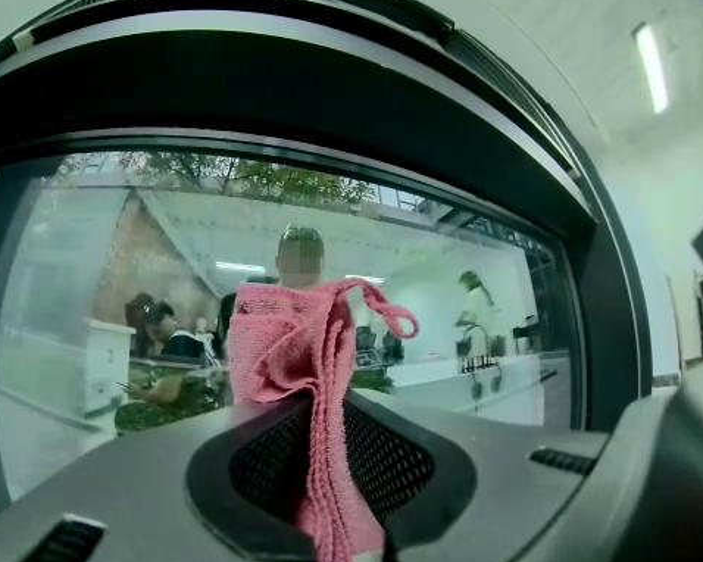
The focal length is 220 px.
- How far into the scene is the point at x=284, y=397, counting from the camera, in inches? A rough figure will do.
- It's 3 in away.
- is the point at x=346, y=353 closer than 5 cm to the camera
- no
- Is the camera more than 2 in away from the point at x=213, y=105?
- yes
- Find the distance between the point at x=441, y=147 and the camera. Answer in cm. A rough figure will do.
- 18 cm.
